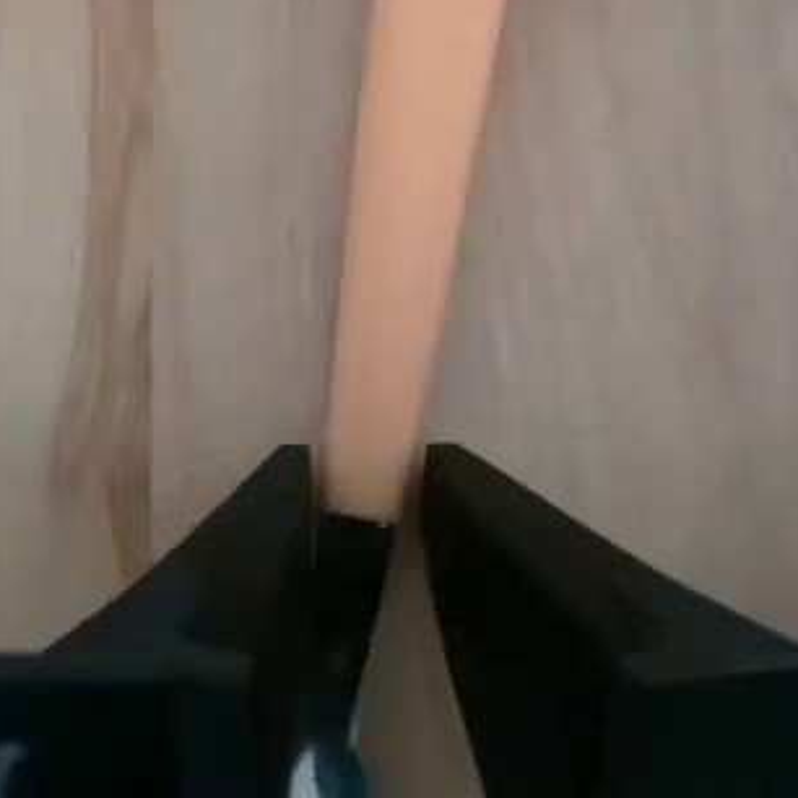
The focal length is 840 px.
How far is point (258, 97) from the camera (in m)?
0.097
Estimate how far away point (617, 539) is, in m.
0.091
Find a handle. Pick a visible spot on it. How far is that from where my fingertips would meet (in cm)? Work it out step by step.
Where the fingertips would meet: pixel (364, 476), depth ≈ 10.9 cm
Handle: pixel (422, 175), depth ≈ 8.2 cm
Ahead = object depth − fingertip depth = 8.2 − 10.9 = -2.7 cm
Right of the fingertips ≈ 0.3 cm
Down from the fingertips ≈ -3.4 cm
Distance = √(ahead² + right² + down²) = √((-2.7)² + 0.3² + (-3.4)²) = 4.4 cm
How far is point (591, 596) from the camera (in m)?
0.065
